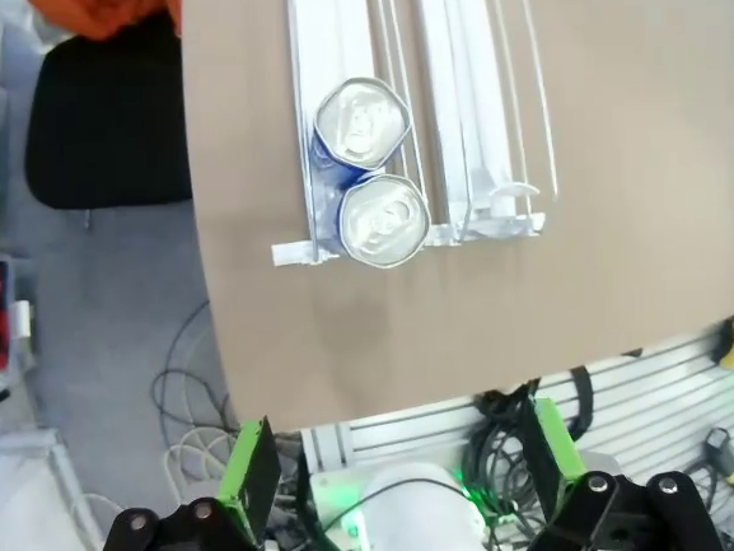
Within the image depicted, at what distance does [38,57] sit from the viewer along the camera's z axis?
44.51 inches

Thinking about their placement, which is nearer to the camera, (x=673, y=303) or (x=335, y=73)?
(x=335, y=73)

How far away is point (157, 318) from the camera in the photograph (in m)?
1.244

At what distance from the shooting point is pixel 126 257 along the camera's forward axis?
1219 mm

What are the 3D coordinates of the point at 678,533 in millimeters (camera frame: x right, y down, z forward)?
(68, 56, 73)

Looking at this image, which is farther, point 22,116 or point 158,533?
point 22,116

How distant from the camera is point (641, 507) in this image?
88 millimetres

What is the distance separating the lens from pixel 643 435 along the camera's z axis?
0.620 metres

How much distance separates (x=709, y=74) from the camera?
430 mm

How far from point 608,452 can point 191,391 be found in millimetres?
1119

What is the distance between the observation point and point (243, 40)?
0.358m

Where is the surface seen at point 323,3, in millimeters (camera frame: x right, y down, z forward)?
(-41, -242, 360)

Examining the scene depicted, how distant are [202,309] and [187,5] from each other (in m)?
1.022

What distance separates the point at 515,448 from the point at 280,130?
487mm

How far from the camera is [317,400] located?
398 millimetres

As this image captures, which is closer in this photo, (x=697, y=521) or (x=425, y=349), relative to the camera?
(x=697, y=521)

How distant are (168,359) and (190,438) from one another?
254 millimetres
